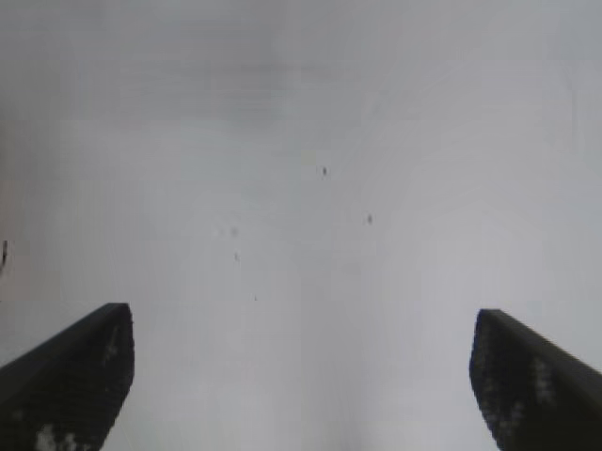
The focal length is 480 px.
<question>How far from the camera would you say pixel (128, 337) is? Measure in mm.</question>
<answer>118 millimetres</answer>
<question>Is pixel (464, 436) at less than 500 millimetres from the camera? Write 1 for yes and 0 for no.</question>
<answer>1</answer>
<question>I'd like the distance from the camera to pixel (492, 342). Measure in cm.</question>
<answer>11.1 centimetres</answer>
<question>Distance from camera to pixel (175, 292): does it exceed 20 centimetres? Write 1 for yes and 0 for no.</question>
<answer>1</answer>
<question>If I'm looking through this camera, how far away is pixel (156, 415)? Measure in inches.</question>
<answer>12.7 inches</answer>
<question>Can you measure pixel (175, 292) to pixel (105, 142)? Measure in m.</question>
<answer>0.102 metres</answer>
